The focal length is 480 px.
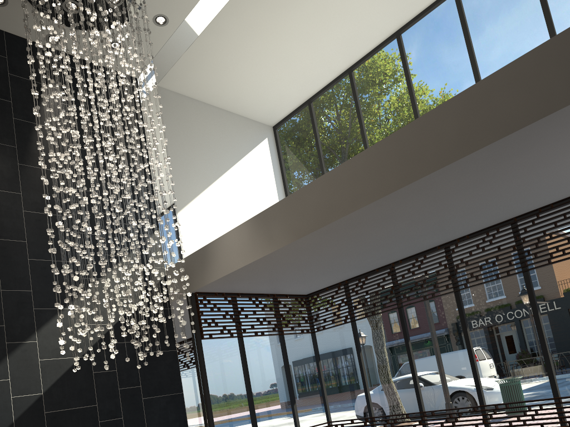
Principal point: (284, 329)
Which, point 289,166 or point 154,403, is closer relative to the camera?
point 154,403

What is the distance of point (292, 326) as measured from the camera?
25.1 feet

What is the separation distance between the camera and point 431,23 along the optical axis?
638 centimetres

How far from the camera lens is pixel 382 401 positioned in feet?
23.4

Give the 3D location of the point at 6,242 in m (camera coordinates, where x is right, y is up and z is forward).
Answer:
(-2.96, 0.92, 5.11)

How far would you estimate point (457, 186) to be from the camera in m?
4.33

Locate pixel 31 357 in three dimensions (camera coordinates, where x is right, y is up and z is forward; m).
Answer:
(-2.66, -0.30, 5.03)

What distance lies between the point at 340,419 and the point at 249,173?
4280 mm

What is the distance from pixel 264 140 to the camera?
833 centimetres

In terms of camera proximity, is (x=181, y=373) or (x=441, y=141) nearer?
(x=441, y=141)

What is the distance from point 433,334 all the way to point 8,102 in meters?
5.89

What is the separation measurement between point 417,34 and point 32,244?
5663mm

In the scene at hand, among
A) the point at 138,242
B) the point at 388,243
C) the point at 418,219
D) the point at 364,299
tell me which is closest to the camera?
the point at 138,242

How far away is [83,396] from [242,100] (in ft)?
17.2

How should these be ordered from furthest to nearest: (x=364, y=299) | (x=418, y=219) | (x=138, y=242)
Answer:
(x=364, y=299)
(x=418, y=219)
(x=138, y=242)

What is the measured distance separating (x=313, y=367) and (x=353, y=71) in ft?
15.2

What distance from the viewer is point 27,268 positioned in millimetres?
5194

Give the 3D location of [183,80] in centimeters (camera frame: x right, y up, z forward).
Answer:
(-147, 361, 698)

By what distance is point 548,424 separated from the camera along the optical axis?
543 centimetres

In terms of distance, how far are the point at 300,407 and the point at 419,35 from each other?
5.55 m

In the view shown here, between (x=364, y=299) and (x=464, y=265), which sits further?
(x=364, y=299)

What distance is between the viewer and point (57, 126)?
578 centimetres

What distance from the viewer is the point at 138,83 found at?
675 cm
